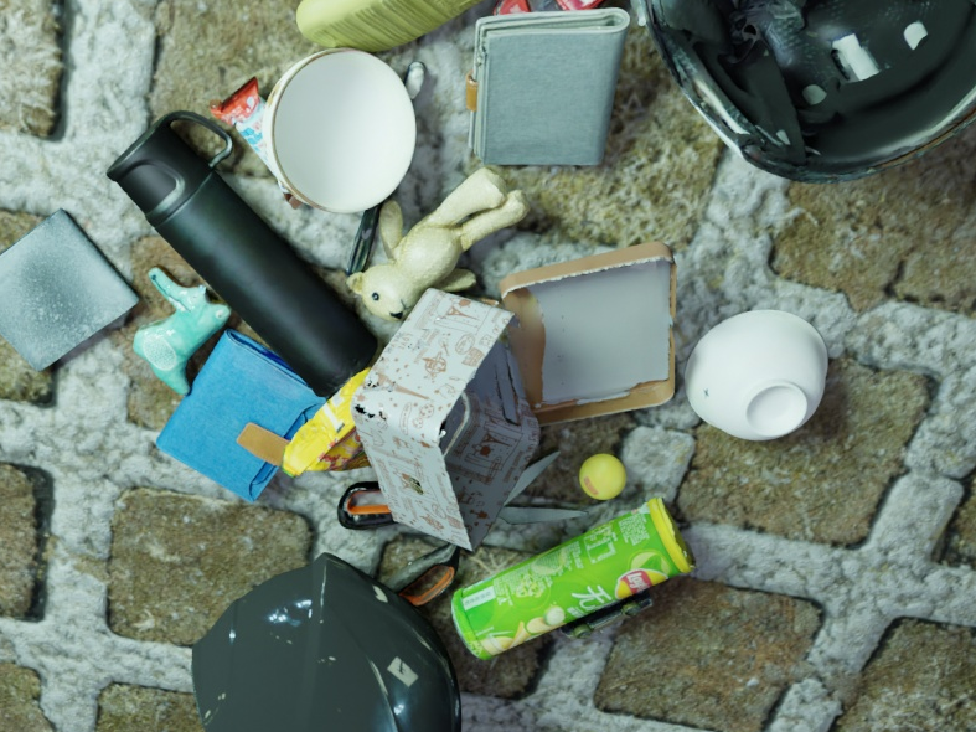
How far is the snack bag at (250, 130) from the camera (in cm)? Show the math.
Edges: (248, 80), (295, 208)
True size across the line of sight ≈ 10.3 cm
Size in pixels = √((295 - 248)² + (208 - 80)²) = 136 px
Focal length ≈ 1140 px
Depth = focal length × true size / size in pixels = 1140 × 10.3 / 136 = 86.3 cm
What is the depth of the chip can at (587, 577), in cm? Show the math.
Edges: (460, 636), (678, 531)
True size across the line of sight ≈ 22.1 cm
Size in pixels = √((678 - 460)² + (636 - 531)²) = 242 px
Depth = focal length × true size / size in pixels = 1140 × 22.1 / 242 = 104.1 cm
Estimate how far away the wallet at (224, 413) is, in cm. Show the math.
Edges: (275, 354), (202, 474)
True size across the line of sight ≈ 12.1 cm
Size in pixels = √((275 - 202)² + (474 - 354)²) = 140 px
Depth = focal length × true size / size in pixels = 1140 × 12.1 / 140 = 98.5 cm
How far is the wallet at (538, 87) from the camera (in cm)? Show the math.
Edges: (466, 84), (616, 84)
True size across the line of sight ≈ 10.6 cm
Size in pixels = 616 - 466 = 150 px
Depth = focal length × true size / size in pixels = 1140 × 10.6 / 150 = 80.6 cm
